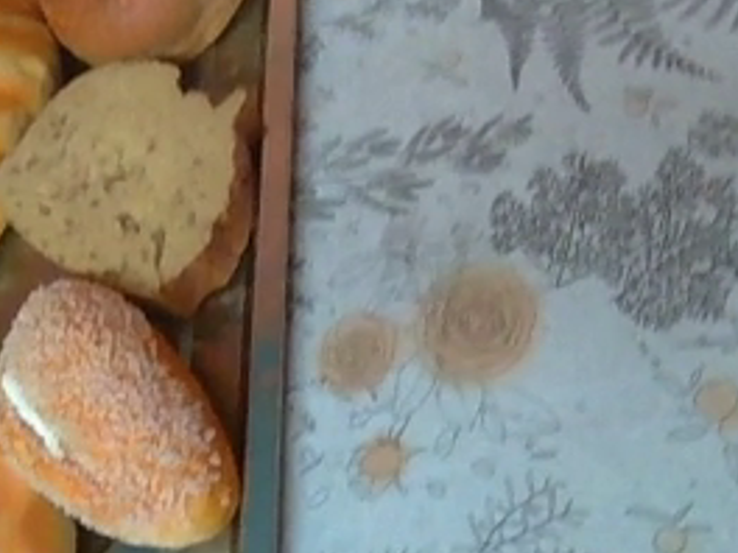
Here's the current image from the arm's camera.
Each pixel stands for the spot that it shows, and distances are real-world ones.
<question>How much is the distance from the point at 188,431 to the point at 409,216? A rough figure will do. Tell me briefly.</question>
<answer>approx 11 cm</answer>
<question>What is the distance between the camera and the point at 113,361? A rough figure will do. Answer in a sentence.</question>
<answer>The depth is 34 cm.</answer>
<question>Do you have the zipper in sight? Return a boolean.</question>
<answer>false</answer>
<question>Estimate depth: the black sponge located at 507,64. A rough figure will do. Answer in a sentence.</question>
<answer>I don't see any black sponge in this image.</answer>
